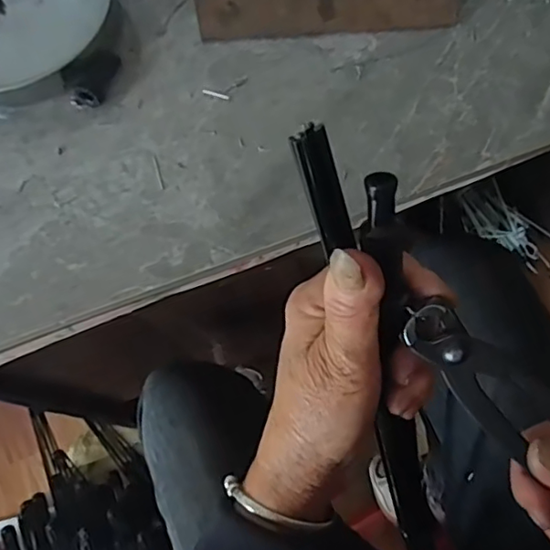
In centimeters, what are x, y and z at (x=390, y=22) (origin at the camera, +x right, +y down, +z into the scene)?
(8.4, -18.2, 41.0)

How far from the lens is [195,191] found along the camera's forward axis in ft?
1.26

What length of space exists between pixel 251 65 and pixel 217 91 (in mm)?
31

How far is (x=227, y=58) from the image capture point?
41.6 centimetres

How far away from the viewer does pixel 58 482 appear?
3.238 feet

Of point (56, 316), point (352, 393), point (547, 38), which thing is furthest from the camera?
point (547, 38)

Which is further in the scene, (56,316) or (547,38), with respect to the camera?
(547,38)

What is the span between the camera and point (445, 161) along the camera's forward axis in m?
0.37

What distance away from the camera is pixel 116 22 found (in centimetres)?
42.1

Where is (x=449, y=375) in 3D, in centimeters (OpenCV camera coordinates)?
(8.1, 4.7, 25.7)

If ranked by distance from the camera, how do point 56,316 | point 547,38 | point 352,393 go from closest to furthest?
point 352,393 → point 56,316 → point 547,38

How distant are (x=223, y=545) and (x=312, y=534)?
0.132 feet

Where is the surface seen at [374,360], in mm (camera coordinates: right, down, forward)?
(45, 38, 252)

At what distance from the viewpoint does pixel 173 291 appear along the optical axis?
371 mm

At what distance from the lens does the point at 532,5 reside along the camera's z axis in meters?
0.41

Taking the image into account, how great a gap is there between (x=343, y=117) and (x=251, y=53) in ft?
0.27

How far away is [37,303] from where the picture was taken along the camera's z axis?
36.8 centimetres

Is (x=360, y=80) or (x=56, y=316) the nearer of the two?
(x=56, y=316)

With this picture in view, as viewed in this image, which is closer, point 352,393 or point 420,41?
point 352,393

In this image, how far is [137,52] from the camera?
0.43m

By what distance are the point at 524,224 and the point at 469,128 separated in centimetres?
76.6

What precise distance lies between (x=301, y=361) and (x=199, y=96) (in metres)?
0.23

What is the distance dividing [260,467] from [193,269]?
0.14 m
